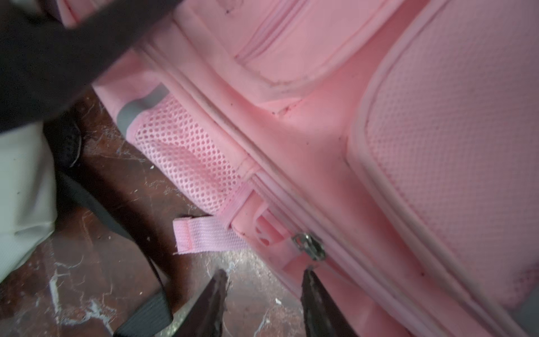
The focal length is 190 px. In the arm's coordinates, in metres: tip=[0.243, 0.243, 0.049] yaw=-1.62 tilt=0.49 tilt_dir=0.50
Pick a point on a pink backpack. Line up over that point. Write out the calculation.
Pink backpack: at (341, 123)
Going straight down, the gripper lands at: (279, 242)
Gap right in the picture: about 0.036 m
Gap up in the picture: about 0.071 m
Picture right, in the arm's axes = (cos(yaw), sin(yaw)) = (cos(-1.62), sin(-1.62)) = (-0.049, -0.999)
Picture up, in the arm's axes = (-sin(yaw), cos(yaw)) = (0.999, -0.049)
Move = gap right * picture right + gap up * picture up = 0.036 * (-0.049, -0.999) + 0.071 * (0.999, -0.049) = (0.069, -0.039) m
Goal = tip + move = (0.243, 0.243) + (0.069, -0.039) = (0.312, 0.204) m
Distance to move = sqrt(0.069^2 + (-0.039)^2) = 0.079 m
Lined up already (within 0.02 m)? 0.079 >= 0.02, so no
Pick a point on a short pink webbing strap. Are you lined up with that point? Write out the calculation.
Short pink webbing strap: at (205, 233)
Going straight down, the gripper lands at: (279, 242)
Gap right in the picture: about -0.058 m
Gap up in the picture: about 0.001 m
Picture right, in the arm's axes = (cos(yaw), sin(yaw)) = (cos(-1.62), sin(-1.62)) = (-0.049, -0.999)
Picture up, in the arm's axes = (-sin(yaw), cos(yaw)) = (0.999, -0.049)
Move = gap right * picture right + gap up * picture up = -0.058 * (-0.049, -0.999) + 0.001 * (0.999, -0.049) = (0.004, 0.058) m
Goal = tip + move = (0.243, 0.243) + (0.004, 0.058) = (0.247, 0.301) m
Distance to move = sqrt(0.004^2 + 0.058^2) = 0.058 m
Lined up (within 0.02 m)? 0.058 >= 0.02, so no
